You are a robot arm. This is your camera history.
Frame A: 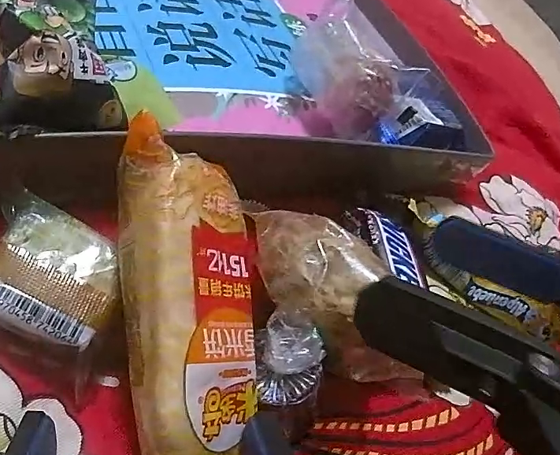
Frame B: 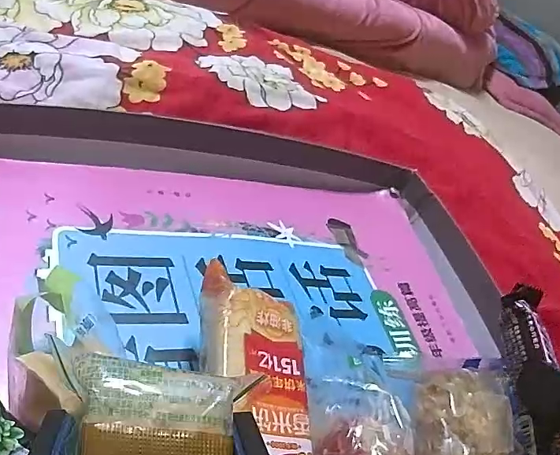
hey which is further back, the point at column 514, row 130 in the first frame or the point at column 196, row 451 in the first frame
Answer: The point at column 514, row 130 in the first frame
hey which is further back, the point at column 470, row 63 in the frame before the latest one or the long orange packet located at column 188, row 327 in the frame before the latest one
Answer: The point at column 470, row 63 in the frame before the latest one
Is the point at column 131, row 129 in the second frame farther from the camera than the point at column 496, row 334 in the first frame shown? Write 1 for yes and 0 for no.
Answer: 1
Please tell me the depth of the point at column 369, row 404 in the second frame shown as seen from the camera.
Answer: 16.1 cm
